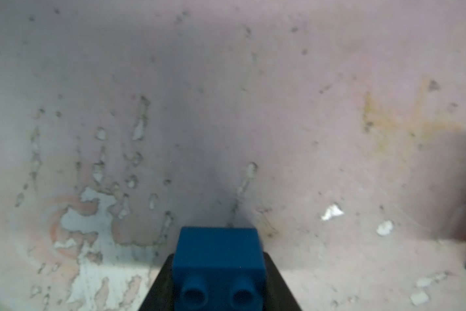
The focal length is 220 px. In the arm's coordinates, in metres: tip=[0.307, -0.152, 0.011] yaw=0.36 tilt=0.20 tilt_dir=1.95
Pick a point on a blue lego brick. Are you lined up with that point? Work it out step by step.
Blue lego brick: at (219, 260)
Where the gripper would land: (218, 255)
Offset right in the picture ≈ 0.000 m
Offset up in the picture ≈ 0.013 m, after correcting for the viewing angle (in raw pixels, the point is below the landing spot)
Picture right, in the arm's axes = (cos(yaw), sin(yaw)) = (cos(0.36), sin(0.36)) = (0.936, 0.352)
Picture up, in the arm's axes = (-sin(yaw), cos(yaw)) = (-0.352, 0.936)
Move = offset right * picture right + offset up * picture up = 0.000 * (0.936, 0.352) + 0.013 * (-0.352, 0.936) = (-0.005, 0.012) m
New position = tip + move = (0.307, -0.152) + (-0.005, 0.012) = (0.302, -0.140) m
Distance to move = sqrt((-0.005)^2 + 0.012^2) = 0.013 m
Lined up (within 0.02 m)? 0.013 < 0.02, so yes
